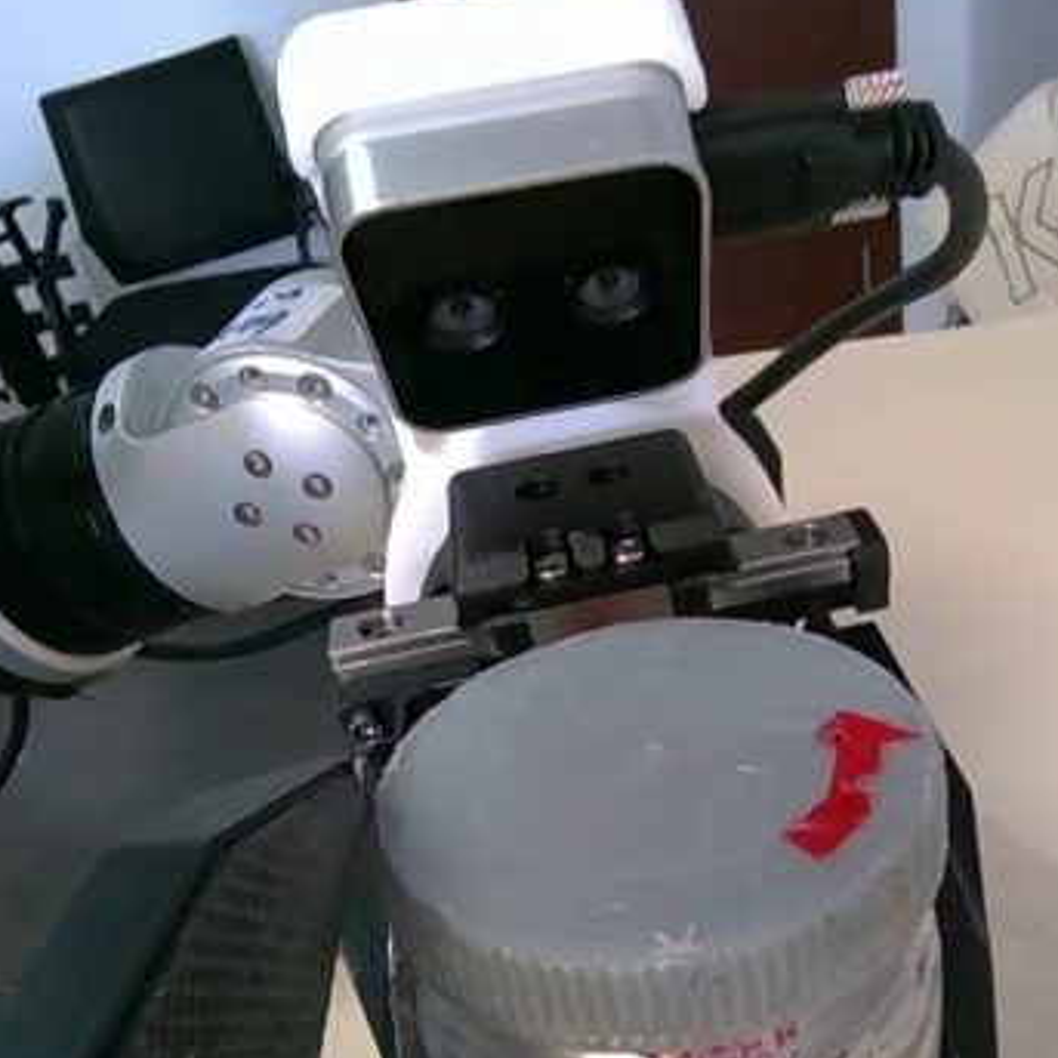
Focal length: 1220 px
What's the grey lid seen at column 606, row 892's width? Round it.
4 cm wide.
